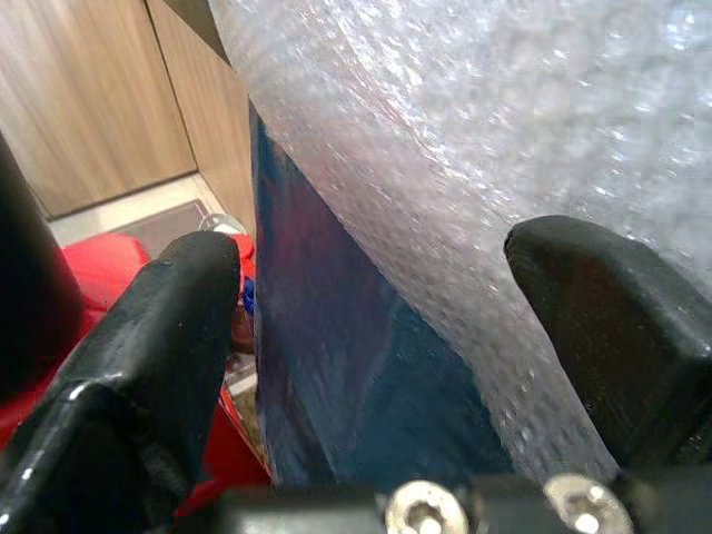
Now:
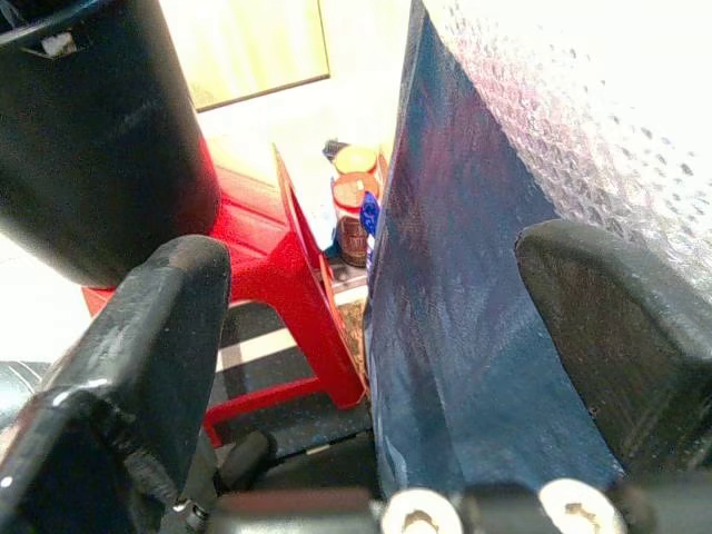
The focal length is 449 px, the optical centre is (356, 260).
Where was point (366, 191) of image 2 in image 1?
[246, 277]
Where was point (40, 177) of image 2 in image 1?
out of view
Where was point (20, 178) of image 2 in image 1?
out of view
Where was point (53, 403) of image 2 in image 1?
on the gripper
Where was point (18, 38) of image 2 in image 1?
out of view
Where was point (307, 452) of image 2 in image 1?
out of view
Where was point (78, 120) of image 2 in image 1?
out of view
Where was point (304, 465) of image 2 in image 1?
out of view
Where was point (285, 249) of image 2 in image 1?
hidden
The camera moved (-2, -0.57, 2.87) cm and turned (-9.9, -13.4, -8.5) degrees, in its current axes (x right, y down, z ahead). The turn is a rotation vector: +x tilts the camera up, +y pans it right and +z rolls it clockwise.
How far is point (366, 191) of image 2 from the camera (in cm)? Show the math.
Match in image 1: (246, 277)
Lens distortion: small
Corrected for the turn = (246, 277) rotated by (9.9, 13.4, 8.5) degrees = (357, 191)
Shift in x = 357 - 366 = -9 px, too small to triangulate
Estimated depth ≈ 93.4 cm
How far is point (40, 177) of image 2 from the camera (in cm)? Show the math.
Match in image 1: out of view, so can't triangulate
Estimated depth ≈ 34.9 cm
